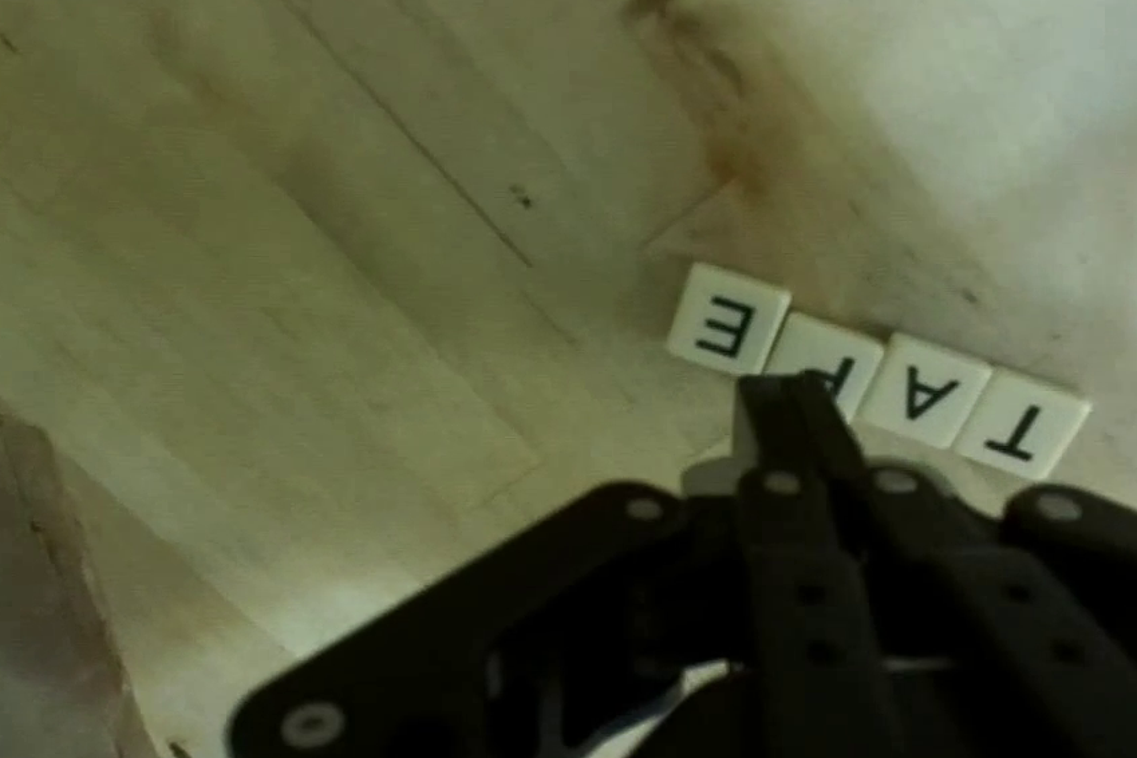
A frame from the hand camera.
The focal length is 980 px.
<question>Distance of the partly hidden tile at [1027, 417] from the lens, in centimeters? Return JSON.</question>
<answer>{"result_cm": 18.1}</answer>
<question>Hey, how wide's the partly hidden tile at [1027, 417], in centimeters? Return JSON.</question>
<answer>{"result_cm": 1.9}</answer>
